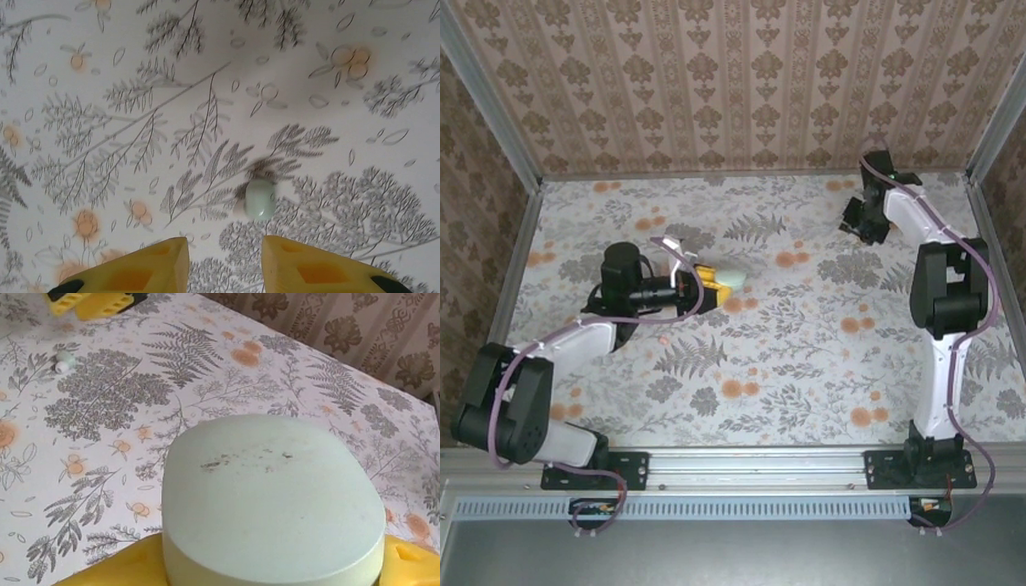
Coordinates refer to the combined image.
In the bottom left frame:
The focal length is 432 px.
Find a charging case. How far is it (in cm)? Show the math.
Pixel: (277, 524)
Edge pixels: (162, 541), (382, 541)
Size in the image = 382 - 162 = 220 px
Actual size ~ 3.4 cm
Depth = focal length * actual size / size in the image = 432 * 3.4 / 220 = 6.7 cm
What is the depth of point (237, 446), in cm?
8.2
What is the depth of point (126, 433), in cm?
39.3
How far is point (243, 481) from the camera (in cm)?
7.4
